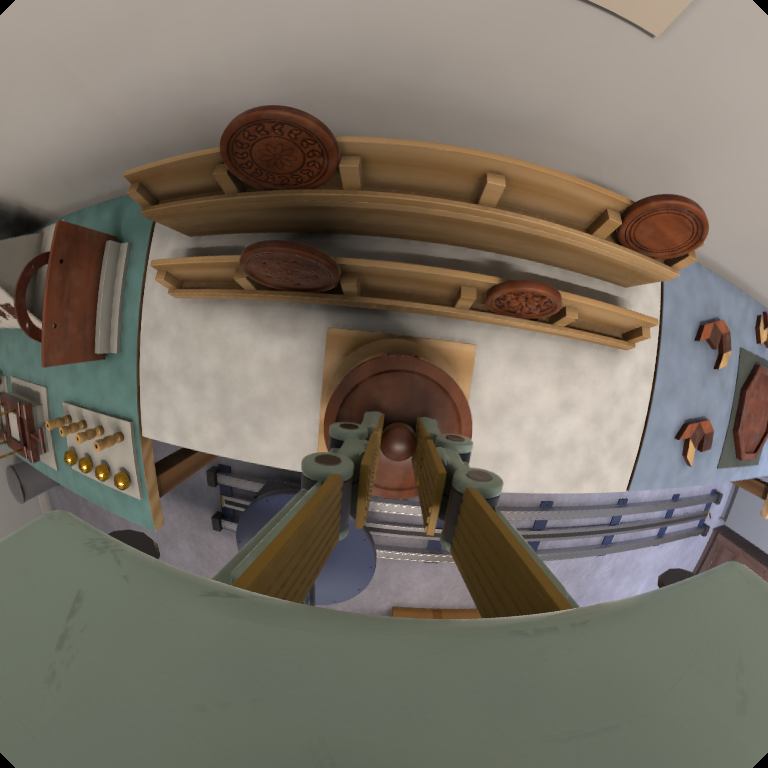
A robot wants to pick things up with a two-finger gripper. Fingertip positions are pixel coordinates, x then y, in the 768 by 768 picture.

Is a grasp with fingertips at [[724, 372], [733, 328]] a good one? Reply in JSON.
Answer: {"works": false, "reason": "slips"}

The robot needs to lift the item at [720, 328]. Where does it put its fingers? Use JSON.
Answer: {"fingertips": [[709, 354], [721, 316]]}

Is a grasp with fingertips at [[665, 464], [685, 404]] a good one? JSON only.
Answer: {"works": false, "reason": "slips"}

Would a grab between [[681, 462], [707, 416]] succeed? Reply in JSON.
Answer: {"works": true}

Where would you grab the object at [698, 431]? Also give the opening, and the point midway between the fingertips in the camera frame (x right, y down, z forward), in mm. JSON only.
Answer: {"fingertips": [[683, 469], [702, 412]], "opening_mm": 90, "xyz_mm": [463, 86, 315]}

